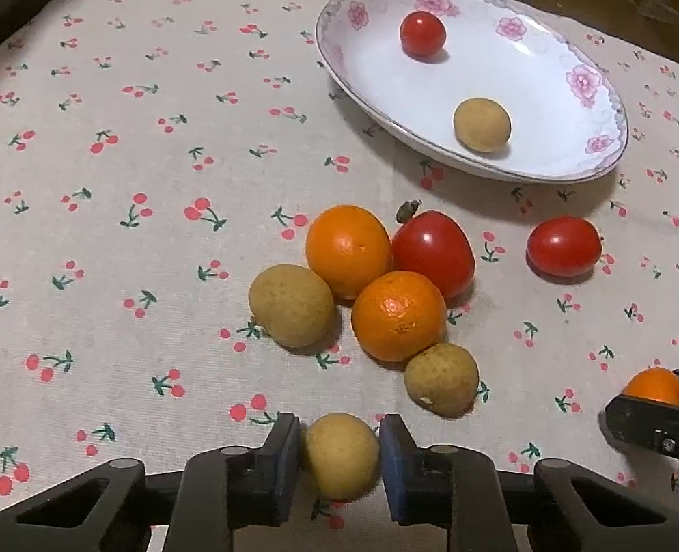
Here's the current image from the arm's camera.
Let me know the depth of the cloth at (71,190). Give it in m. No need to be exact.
approx. 0.21 m
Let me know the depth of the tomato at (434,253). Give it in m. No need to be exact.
approx. 0.19 m
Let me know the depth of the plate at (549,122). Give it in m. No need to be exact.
approx. 0.28 m
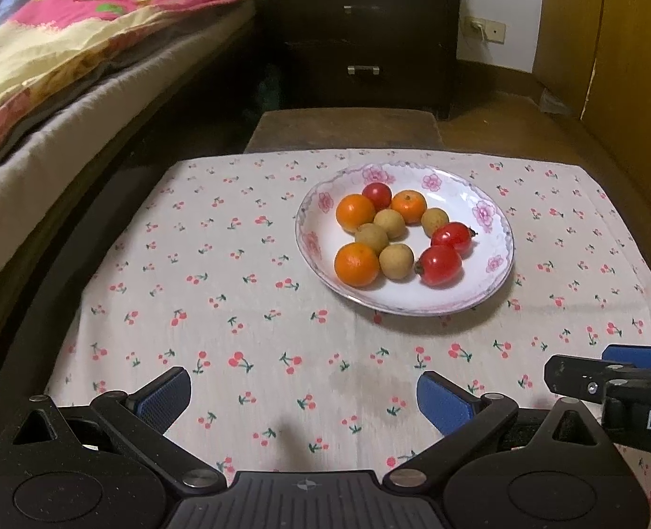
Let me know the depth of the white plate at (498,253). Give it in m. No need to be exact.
approx. 0.27 m
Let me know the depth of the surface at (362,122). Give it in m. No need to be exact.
approx. 0.51 m
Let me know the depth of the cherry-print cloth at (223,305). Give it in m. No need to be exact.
approx. 0.28 m
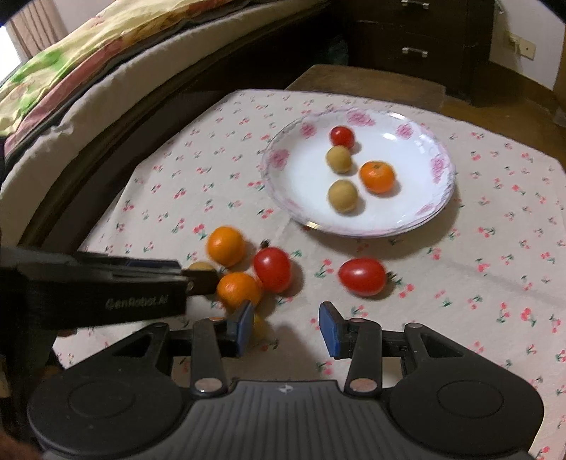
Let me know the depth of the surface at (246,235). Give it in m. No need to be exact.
approx. 0.25 m
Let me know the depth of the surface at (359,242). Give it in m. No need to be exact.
approx. 0.22 m
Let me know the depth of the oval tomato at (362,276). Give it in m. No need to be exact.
approx. 0.18 m
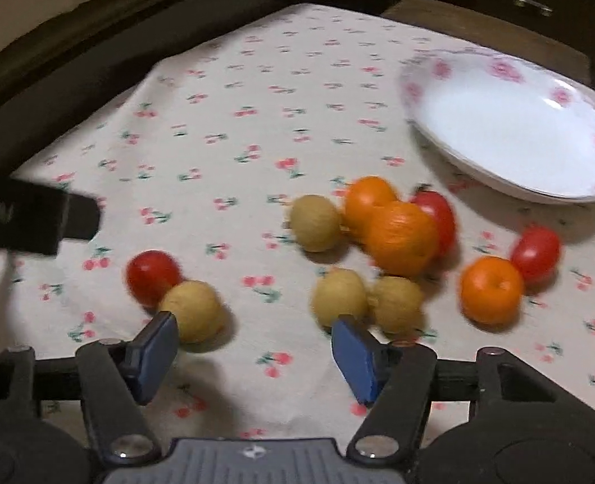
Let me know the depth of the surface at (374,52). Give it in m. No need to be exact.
approx. 0.38 m
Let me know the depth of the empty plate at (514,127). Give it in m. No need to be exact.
approx. 0.29 m
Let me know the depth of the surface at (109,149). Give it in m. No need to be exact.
approx. 0.26 m
